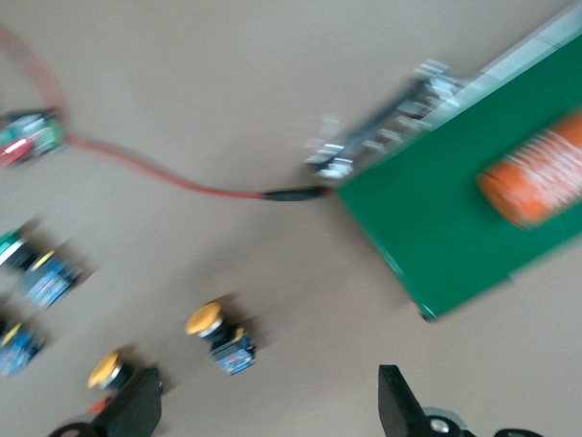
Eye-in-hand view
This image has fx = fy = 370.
Operator: Please say if the orange cylinder at x=550, y=172 is on the left or right of the tool.
Robot: right
Operator: Relative to my gripper, is the yellow cap at x=208, y=313 on the left or the right?
Robot: left
Operator: What forward advance puts the fingertips level with the yellow cap at x=208, y=313? In centimetres, please.
Robot: 21.8
